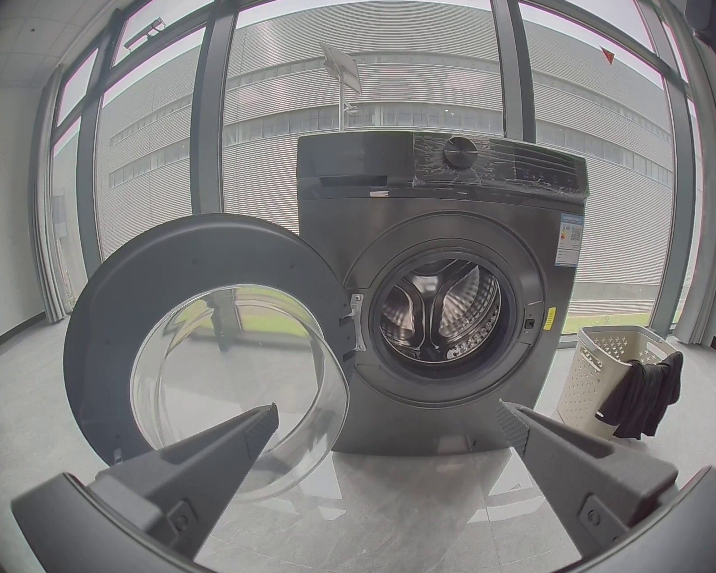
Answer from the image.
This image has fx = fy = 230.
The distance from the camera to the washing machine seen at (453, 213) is 0.382 m.
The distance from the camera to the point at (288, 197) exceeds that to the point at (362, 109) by 0.172 m.
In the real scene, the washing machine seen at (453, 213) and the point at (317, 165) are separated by 0.256 m, point to point.
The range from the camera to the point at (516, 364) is 0.459 m.
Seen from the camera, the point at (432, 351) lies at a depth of 0.546 m.
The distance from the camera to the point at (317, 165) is 0.385 m.
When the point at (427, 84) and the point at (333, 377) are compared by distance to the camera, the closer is the point at (333, 377).
